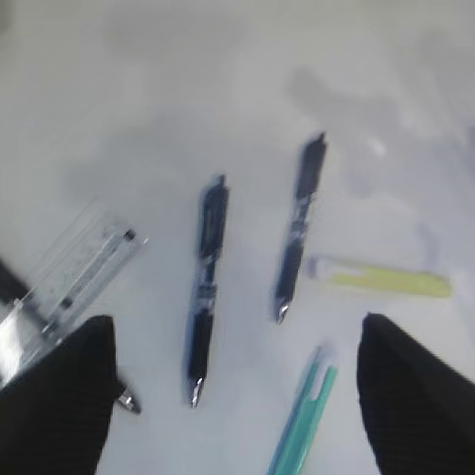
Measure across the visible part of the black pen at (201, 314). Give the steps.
True size ≈ 14.3 cm
Edges: (191, 404), (217, 182)
Size in the image = √((217 - 191)² + (404 - 182)²) = 224 px
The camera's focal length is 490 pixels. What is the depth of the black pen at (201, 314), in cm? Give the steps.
Distance from the camera = focal length × true size / size in the image = 490 × 14.3 / 224 = 31.3 cm
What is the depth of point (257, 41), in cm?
38.3
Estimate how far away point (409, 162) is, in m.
0.411
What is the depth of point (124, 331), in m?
0.294
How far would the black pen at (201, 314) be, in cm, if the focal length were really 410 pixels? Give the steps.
Distance from the camera = focal length × true size / size in the image = 410 × 14.3 / 224 = 26.2 cm
